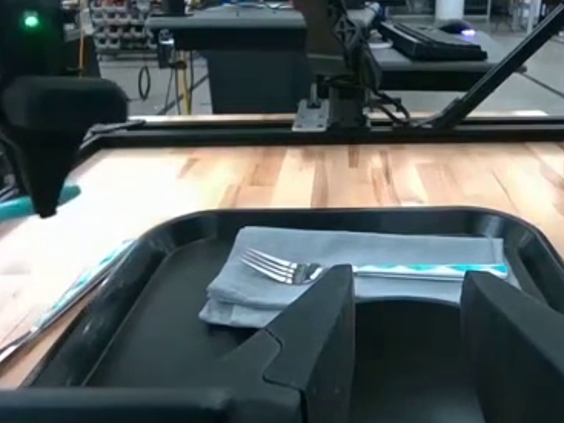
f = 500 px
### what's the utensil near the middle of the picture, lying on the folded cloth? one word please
fork

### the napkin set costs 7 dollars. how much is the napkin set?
7 dollars

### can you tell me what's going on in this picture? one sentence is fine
a black tray on a wooden table holds a folded grey cloth with a fork on top, with dark gripper parts in front and a workshop-like room behind.

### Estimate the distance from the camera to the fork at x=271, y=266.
41.4 cm.

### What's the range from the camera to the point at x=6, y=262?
48.4 cm.

